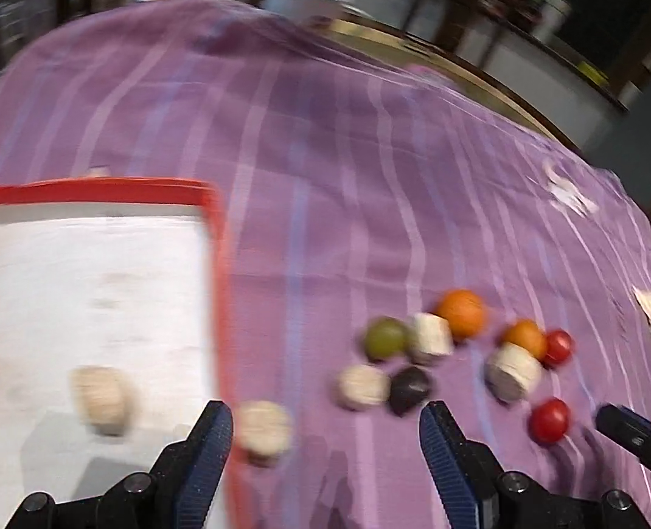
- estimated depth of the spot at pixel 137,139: 0.25 metres
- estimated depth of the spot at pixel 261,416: 0.15 metres
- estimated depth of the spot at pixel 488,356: 0.24 metres
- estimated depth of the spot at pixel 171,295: 0.20 metres
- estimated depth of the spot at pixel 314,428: 0.18 metres
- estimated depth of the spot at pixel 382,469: 0.18 metres
